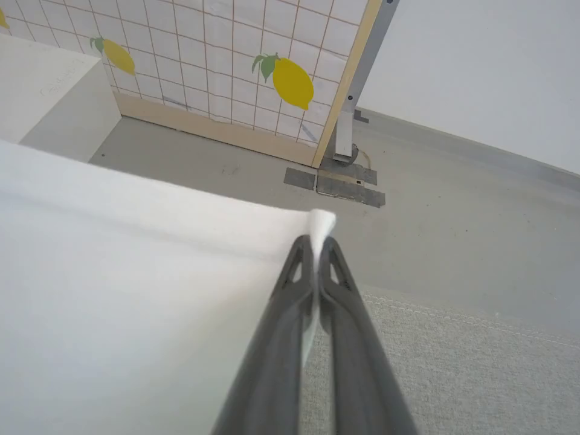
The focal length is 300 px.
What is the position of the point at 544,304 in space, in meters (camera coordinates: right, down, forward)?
(0.594, 0.203, 0.650)

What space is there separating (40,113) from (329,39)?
19.36 inches

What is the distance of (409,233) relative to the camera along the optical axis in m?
0.688

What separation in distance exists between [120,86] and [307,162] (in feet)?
1.434

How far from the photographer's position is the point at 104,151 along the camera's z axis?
0.660 m

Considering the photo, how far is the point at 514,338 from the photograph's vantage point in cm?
21.3

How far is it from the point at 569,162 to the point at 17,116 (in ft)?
4.153

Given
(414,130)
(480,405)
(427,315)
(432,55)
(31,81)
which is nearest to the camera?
(480,405)

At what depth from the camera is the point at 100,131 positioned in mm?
649

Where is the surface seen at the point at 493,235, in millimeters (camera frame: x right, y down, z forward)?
(524, 46, 733)

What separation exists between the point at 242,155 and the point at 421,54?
1.516 feet

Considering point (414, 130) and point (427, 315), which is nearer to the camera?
point (427, 315)

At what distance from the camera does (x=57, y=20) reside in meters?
0.535

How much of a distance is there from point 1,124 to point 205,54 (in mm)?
346

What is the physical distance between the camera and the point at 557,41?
1.800 feet

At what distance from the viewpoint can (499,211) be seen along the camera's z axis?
0.782 m

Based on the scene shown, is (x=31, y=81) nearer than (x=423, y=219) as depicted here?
Yes

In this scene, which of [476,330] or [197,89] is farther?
[197,89]

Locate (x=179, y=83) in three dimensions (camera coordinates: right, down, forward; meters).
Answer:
(-0.223, -0.270, 0.604)

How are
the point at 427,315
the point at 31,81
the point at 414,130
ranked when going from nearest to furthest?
the point at 427,315 < the point at 31,81 < the point at 414,130

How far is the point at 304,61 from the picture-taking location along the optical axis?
1.690 feet

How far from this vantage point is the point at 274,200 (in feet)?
2.167

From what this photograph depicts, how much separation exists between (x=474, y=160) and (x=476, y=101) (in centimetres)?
24.2
